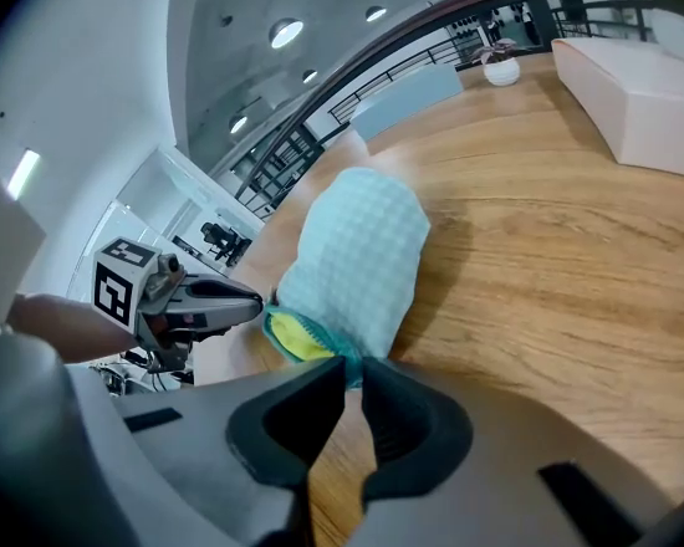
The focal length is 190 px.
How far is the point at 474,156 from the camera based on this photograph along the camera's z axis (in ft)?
0.449

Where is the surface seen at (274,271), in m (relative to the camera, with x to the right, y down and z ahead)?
(-0.105, -0.002, 0.284)

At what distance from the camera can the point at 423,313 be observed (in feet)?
0.346

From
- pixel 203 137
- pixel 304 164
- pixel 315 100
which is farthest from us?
pixel 304 164

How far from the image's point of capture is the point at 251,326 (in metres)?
0.246

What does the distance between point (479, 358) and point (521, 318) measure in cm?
2.9

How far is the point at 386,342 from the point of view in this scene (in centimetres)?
10.7

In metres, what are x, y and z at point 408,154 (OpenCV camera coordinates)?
(0.087, -0.159, 0.213)

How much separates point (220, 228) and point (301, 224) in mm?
4289

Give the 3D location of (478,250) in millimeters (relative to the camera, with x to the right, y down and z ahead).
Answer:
(85, -14, 99)

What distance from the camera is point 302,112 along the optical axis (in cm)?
83.2

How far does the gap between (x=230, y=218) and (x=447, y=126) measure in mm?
3332

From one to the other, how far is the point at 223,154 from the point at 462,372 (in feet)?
18.530

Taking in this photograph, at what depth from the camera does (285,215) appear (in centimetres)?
41.8

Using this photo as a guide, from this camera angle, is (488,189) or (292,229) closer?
(488,189)

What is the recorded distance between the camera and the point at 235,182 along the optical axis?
178.68 inches

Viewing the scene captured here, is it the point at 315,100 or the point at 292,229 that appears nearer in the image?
the point at 292,229

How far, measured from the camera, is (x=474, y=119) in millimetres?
162

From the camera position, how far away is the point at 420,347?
0.317 feet

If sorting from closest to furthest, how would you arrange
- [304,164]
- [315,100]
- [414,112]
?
[414,112] → [315,100] → [304,164]

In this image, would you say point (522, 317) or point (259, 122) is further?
point (259, 122)

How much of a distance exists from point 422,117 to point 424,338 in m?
0.373

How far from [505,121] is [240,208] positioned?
9.942 feet
